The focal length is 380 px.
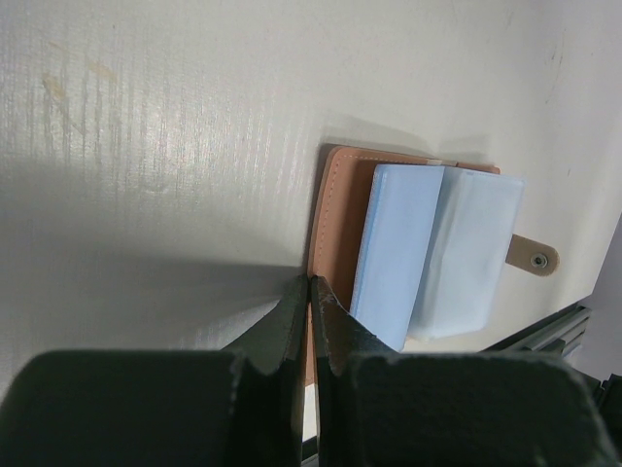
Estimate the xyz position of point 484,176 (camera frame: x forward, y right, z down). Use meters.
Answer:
(0.186, 0.084, -0.031)

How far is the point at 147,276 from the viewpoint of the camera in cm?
10.6

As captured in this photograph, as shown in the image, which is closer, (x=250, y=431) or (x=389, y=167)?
(x=250, y=431)

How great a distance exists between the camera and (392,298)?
0.555 ft

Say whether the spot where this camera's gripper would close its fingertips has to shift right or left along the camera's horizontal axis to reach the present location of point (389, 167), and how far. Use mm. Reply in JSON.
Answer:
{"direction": "right", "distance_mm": 30}

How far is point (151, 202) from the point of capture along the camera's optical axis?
0.10 metres

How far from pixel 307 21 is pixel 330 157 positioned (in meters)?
0.04

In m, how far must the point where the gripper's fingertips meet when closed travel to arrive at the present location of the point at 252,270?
0.03

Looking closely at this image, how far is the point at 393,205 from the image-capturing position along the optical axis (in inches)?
5.90

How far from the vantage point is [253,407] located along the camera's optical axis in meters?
0.04

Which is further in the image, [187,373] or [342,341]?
[342,341]

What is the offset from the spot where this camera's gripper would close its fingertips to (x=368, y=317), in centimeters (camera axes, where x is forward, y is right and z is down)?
(1.1, 2.5, 1.6)

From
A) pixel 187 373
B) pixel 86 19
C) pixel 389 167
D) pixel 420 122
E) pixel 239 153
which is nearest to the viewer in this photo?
pixel 187 373

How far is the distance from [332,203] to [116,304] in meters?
0.08

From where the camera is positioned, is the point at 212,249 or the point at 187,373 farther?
the point at 212,249

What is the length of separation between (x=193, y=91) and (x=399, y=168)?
81 mm

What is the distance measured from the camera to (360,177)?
0.482 feet

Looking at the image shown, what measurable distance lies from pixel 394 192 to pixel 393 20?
0.210 ft

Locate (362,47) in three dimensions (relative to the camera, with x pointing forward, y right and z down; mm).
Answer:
(135, 17, -69)

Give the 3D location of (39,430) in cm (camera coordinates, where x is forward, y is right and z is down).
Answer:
(3.0, -2.2, 1.5)

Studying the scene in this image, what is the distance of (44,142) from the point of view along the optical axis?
0.267 ft

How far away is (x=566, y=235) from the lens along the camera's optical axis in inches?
16.35

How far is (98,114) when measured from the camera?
0.09 m

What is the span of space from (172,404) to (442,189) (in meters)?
0.17

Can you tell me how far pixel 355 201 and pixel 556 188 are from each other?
0.28m

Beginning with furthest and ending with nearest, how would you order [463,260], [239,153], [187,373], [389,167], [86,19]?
[463,260]
[389,167]
[239,153]
[86,19]
[187,373]

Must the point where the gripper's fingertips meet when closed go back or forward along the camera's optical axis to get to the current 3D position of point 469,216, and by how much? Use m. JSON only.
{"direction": "forward", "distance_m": 0.037}
